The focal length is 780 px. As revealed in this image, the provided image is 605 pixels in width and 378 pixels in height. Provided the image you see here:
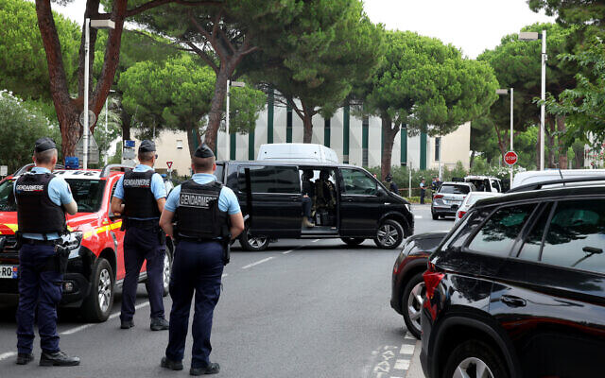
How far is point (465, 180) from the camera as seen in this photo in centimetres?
3488

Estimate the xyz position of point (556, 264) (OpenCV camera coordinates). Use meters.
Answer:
(1.31, 0.39, 3.99)

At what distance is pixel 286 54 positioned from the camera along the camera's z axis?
110 feet

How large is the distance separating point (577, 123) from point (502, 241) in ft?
28.6

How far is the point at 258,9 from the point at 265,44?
13.2 feet

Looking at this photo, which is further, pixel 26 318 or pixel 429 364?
pixel 26 318

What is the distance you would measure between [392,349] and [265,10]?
2297 cm

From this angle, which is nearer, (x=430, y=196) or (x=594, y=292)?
(x=594, y=292)

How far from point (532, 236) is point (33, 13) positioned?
38.0 metres

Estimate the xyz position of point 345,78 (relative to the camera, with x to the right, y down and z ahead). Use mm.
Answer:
(2200, -5634, 39688)

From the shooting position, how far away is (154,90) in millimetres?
55188

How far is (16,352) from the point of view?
7.02 m

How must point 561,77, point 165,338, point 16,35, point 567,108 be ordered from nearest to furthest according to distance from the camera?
point 165,338
point 567,108
point 16,35
point 561,77

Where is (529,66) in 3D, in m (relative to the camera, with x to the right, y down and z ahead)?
(15.49, -8.34, 52.84)

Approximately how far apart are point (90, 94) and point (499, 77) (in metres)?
39.9

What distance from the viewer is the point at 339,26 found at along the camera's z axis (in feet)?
119

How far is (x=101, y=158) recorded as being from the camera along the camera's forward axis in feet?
187

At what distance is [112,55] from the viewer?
851 inches

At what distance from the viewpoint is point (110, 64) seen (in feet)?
70.7

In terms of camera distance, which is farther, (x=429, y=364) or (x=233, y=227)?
(x=233, y=227)

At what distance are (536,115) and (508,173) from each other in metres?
4.50

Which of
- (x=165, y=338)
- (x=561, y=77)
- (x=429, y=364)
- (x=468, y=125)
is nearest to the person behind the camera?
(x=429, y=364)

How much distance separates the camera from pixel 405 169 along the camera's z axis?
60.2m
